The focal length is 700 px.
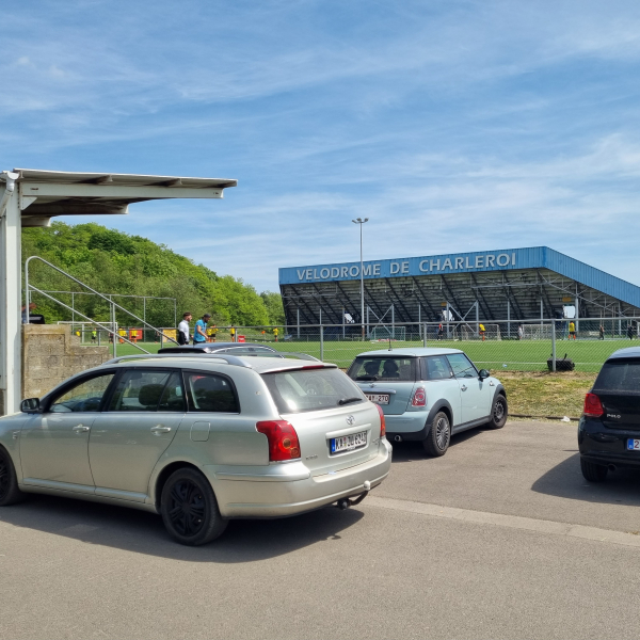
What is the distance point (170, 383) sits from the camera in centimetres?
619

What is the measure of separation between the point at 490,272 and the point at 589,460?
5641 cm

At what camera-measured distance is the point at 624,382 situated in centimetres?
749

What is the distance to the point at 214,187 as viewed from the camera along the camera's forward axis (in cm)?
1364

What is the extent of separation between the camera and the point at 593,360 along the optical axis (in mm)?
21703

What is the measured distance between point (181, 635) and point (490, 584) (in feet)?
6.85

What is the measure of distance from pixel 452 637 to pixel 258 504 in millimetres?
1976

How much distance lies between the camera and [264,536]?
606 centimetres

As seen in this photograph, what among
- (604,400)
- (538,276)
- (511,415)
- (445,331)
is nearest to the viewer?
(604,400)

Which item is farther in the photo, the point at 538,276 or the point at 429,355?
the point at 538,276

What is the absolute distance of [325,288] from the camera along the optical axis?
244 ft

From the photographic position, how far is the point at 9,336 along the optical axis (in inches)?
479

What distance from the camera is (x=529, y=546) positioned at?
5.62 meters

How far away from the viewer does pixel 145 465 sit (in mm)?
5988

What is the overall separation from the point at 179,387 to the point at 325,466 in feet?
4.81

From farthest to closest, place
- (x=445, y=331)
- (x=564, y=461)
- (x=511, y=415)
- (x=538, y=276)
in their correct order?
(x=538, y=276) → (x=445, y=331) → (x=511, y=415) → (x=564, y=461)

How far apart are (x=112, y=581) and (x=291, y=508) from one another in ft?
4.57

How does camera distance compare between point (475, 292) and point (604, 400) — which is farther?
point (475, 292)

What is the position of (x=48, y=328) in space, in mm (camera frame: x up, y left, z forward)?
(-150, 5103, 13148)

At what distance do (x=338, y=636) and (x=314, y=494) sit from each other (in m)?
1.64

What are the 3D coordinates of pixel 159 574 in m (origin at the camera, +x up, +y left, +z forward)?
(-1.85, 1.16, 5.07)

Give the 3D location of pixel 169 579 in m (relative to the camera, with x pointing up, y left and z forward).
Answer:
(-1.84, 1.07, 4.95)
